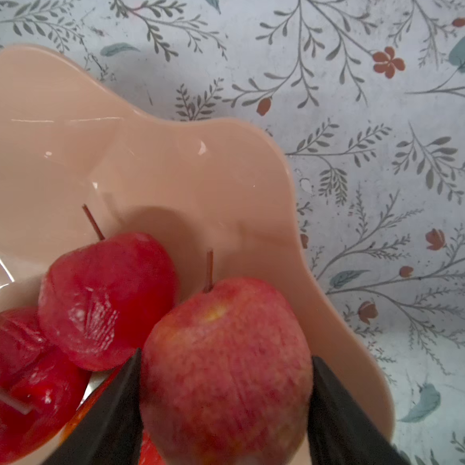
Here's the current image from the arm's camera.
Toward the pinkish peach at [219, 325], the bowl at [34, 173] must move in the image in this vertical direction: down.
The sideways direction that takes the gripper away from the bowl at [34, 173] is right.
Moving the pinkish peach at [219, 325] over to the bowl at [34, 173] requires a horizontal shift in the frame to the left.
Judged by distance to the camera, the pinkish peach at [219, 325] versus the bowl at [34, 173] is closer.
